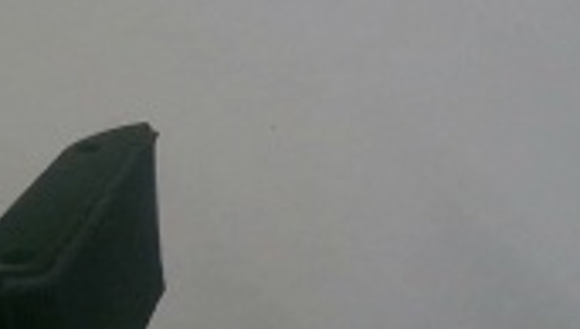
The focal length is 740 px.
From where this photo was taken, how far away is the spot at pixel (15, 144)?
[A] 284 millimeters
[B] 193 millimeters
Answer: [B] 193 millimeters
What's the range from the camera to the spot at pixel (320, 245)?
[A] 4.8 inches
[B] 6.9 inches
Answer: [B] 6.9 inches
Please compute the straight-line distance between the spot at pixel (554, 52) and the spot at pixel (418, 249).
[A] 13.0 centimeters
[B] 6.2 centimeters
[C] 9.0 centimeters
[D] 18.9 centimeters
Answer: [C] 9.0 centimeters
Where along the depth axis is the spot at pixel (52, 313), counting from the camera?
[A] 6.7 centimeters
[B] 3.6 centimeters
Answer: [A] 6.7 centimeters
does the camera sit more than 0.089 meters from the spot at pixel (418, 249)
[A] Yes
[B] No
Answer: [A] Yes
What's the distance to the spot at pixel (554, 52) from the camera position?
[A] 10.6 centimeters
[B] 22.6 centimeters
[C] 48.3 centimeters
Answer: [B] 22.6 centimeters
